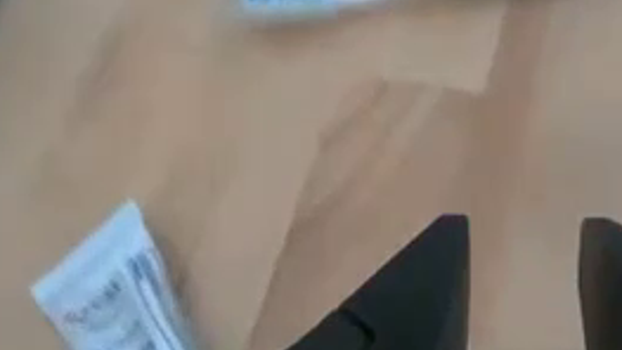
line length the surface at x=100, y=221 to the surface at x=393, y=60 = 4.0 inches.
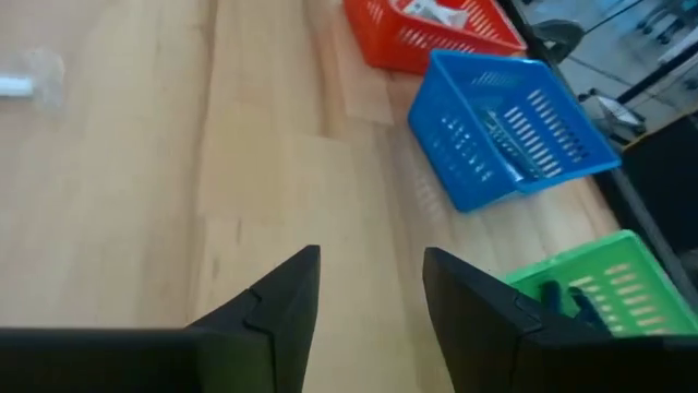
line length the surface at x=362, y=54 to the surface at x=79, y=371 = 12.0 inches.
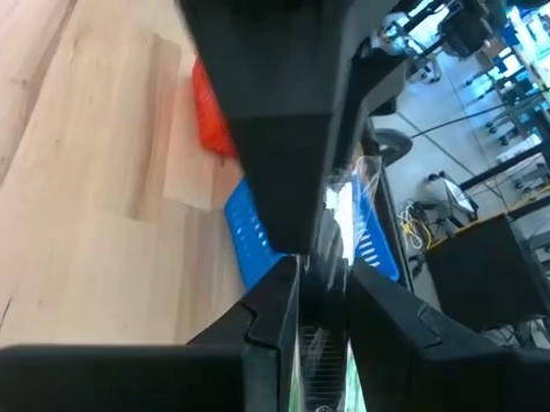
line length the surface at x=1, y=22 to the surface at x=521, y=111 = 154.9 inches.
